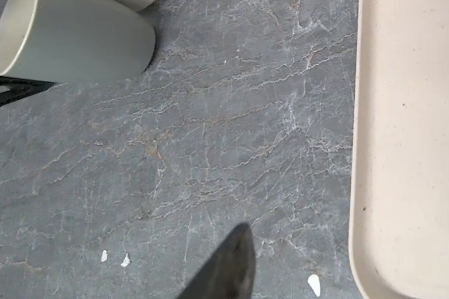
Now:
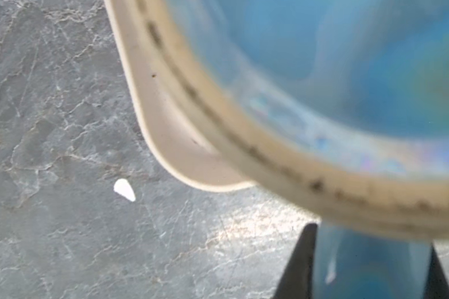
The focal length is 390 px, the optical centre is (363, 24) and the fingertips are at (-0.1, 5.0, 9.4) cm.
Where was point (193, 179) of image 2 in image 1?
out of view
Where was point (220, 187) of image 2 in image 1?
out of view
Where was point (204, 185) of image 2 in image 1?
out of view
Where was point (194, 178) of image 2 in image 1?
out of view
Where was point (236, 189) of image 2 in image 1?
out of view
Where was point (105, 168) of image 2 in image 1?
[307, 261]
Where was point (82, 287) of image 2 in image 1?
out of view
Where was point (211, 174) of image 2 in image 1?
out of view
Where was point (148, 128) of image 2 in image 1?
[353, 248]
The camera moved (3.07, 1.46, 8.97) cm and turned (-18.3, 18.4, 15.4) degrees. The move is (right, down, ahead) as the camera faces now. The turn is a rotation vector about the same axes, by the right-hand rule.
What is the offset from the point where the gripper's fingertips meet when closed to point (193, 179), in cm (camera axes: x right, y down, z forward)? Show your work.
In image 1: out of view, so can't triangulate
Estimated depth ≈ 16.7 cm
Right of the camera ≈ -7.3 cm
Down from the camera ≈ 6.3 cm
Offset = (right, down, depth) − fingertips = (-7.3, 6.3, 16.7) − (-0.1, 5.0, 9.4) = (-7.2, 1.3, 7.3) cm
Between the fingers? no
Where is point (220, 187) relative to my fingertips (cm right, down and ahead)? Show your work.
In image 1: out of view, so can't triangulate
Estimated depth ≈ 16.5 cm
Right of the camera ≈ -6.1 cm
Down from the camera ≈ 6.5 cm
Offset = (right, down, depth) − fingertips = (-6.1, 6.5, 16.5) − (-0.1, 5.0, 9.4) = (-6.0, 1.5, 7.1) cm
Between the fingers? no
